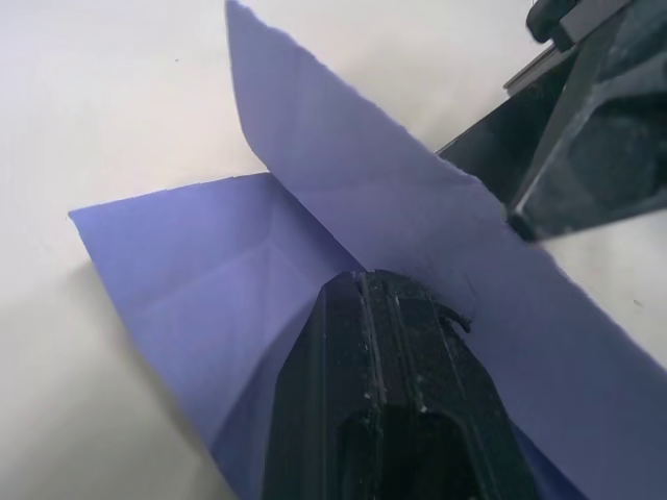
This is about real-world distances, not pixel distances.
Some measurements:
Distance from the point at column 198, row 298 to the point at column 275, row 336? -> 0.019 meters
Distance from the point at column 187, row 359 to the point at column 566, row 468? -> 0.078 meters
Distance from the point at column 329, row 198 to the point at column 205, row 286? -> 0.033 meters
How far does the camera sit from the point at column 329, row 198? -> 0.087 meters
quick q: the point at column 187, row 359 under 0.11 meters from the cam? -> Yes
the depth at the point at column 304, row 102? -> 0.072 meters
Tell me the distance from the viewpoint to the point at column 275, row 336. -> 0.092 meters
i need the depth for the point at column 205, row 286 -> 0.090 meters
